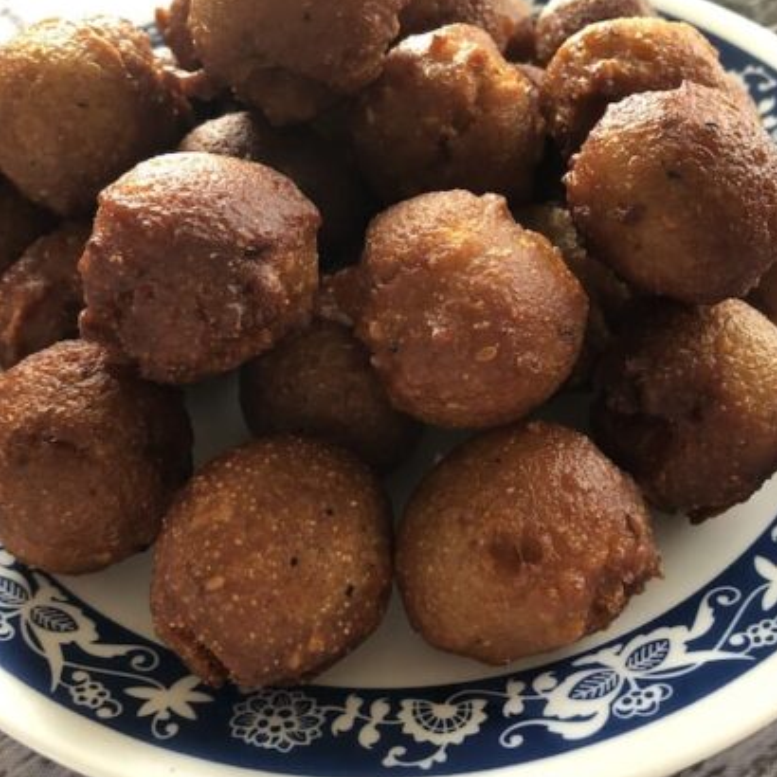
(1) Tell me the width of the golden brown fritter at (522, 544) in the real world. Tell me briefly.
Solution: Side to side, the width of the golden brown fritter at (522, 544) is about 47 mm.
